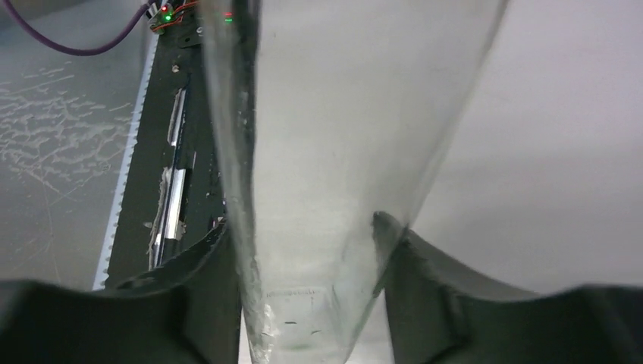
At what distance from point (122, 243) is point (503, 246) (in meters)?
0.323

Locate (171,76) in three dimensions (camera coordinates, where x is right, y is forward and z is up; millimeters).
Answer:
(-170, 375, 122)

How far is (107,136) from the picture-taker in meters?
0.365

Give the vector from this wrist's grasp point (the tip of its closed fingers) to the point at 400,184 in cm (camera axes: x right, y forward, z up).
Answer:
(6.7, 11.4, 1.6)

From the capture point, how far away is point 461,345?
0.062m

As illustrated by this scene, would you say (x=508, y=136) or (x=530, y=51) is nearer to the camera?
(x=508, y=136)

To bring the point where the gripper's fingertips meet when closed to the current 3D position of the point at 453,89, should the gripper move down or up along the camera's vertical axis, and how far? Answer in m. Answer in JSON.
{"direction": "up", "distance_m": 0.096}

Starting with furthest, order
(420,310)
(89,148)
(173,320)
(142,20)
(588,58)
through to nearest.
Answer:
(142,20) → (89,148) → (588,58) → (420,310) → (173,320)

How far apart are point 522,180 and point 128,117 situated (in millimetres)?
393

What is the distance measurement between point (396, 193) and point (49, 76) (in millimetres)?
484

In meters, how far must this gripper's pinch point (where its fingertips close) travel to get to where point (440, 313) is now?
0.084

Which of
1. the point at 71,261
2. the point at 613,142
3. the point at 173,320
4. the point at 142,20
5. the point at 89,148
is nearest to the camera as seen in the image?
the point at 173,320

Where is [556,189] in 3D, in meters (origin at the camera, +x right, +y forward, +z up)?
(0.168, 0.231, -0.004)

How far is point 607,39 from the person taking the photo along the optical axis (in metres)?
0.263

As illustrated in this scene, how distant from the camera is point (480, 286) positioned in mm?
68

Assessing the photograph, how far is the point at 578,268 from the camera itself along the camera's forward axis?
0.688 feet

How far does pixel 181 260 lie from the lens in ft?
0.301

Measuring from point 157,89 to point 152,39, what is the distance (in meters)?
0.091

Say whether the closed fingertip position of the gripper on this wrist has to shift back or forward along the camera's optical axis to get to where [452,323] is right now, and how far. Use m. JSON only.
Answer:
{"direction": "back", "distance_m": 0.085}

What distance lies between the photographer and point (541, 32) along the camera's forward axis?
0.918 feet

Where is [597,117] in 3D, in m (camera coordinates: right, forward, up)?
(0.207, 0.242, 0.049)

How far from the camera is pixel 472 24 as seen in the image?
0.296 meters

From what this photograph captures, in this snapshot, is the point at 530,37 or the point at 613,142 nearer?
the point at 613,142

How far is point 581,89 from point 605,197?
89 millimetres

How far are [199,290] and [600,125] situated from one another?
29.5 cm

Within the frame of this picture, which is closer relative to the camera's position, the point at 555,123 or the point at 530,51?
the point at 555,123

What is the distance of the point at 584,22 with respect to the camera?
10.77 inches
